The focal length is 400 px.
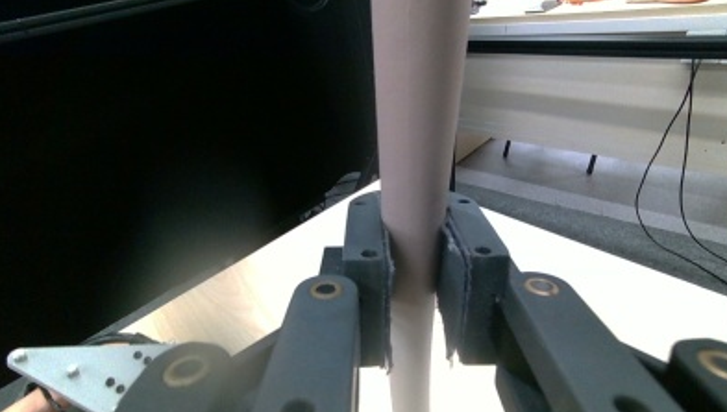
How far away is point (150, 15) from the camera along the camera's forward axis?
1.192 metres

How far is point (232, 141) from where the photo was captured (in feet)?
4.902

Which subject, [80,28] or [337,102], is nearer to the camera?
[80,28]

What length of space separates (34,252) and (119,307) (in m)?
0.323

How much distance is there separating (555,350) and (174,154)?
1484 millimetres

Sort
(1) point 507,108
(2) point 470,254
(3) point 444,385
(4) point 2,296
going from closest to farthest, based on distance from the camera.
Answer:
(2) point 470,254, (3) point 444,385, (4) point 2,296, (1) point 507,108

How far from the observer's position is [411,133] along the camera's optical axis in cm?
7.3

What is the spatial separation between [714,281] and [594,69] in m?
0.776

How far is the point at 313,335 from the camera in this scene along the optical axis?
0.061m

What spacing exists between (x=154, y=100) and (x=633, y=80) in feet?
5.063

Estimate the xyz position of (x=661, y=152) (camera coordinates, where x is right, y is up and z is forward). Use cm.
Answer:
(100.1, 18.0, 131.5)

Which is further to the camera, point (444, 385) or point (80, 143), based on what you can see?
point (80, 143)

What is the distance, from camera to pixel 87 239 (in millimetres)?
1270

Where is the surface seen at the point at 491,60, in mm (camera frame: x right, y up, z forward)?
(533, 610, 1653)

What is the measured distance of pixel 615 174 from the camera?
69.55 inches

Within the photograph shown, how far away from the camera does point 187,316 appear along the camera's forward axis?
55.3 centimetres

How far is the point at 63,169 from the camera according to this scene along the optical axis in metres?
1.174

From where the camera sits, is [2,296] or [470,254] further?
[2,296]

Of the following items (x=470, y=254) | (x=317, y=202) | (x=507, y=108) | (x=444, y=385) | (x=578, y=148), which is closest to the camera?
(x=470, y=254)

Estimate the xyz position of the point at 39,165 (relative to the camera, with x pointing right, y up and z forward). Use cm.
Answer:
(-90.3, 11.4, 113.4)

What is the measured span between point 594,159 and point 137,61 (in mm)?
1892

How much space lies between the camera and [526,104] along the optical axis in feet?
5.324

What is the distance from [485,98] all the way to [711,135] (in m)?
0.818
